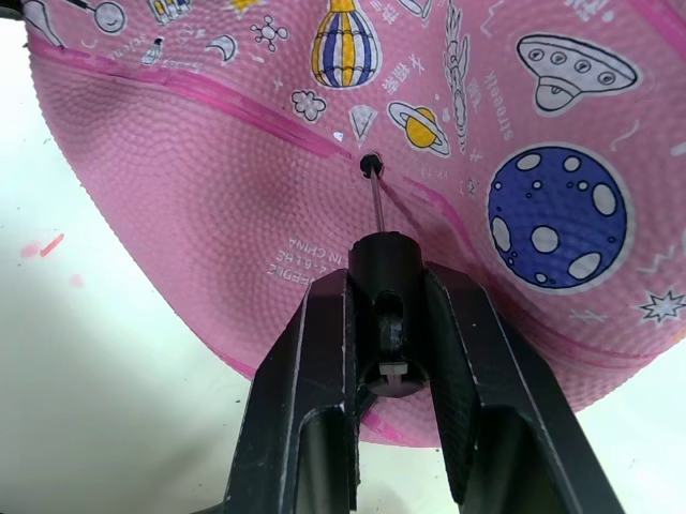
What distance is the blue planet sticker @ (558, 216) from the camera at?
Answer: The blue planet sticker @ (558, 216) sits 7.1cm from the camera.
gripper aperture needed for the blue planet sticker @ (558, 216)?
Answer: Width-wise, the blue planet sticker @ (558, 216) comes in at 2.5cm.
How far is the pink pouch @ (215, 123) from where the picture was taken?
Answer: Relative to the camera, the pink pouch @ (215, 123) sits at a depth of 9.7cm.
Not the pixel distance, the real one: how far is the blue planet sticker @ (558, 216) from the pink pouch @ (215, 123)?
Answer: Between the blue planet sticker @ (558, 216) and the pink pouch @ (215, 123), the distance is 7.5cm.
